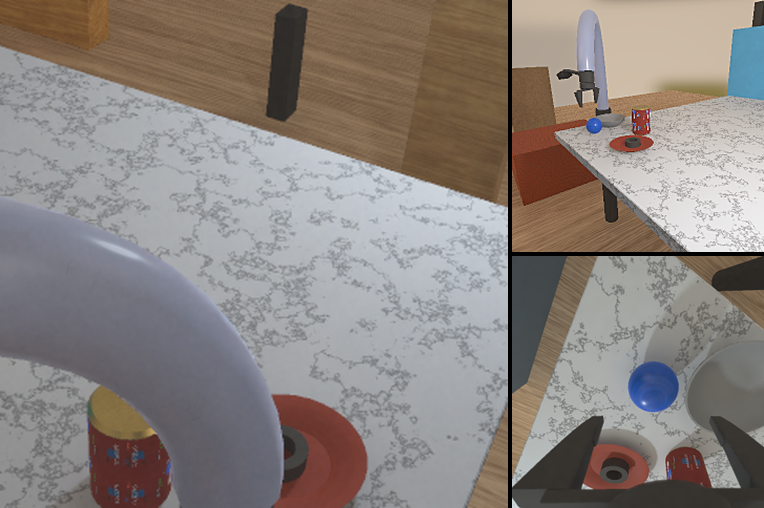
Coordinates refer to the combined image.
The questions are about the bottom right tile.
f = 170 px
is the camera less than 20 cm away from the plate near (x=615, y=451)
A: Yes
B: No
B
Roughly how far is the bowl near (x=743, y=385) from the ball near (x=653, y=386) in the actual scene?
A: 25.3 cm
B: 70.0 cm
C: 15.2 cm
D: 42.1 cm
C
The bowl near (x=743, y=385) or the spot at pixel (x=641, y=418): which one is farther away from the camera?
A: the spot at pixel (x=641, y=418)
B: the bowl near (x=743, y=385)
A
The spot at pixel (x=714, y=375) closer than 10 cm to the lens?
A: Yes
B: No
B
How much distance lies between the spot at pixel (x=601, y=476) and the plate near (x=615, y=451), point to point?
A: 6.1 cm
B: 11.8 cm
A
Please tell me the depth of the ball near (x=653, y=386) as seen from the camera.
A: 9.2 cm
B: 13.1 cm
C: 18.7 cm
D: 26.6 cm
C
What depth would a depth sensor at the camera report for the spot at pixel (x=537, y=461)?
A: 35.8 cm
B: 50.4 cm
C: 25.5 cm
D: 18.1 cm
A
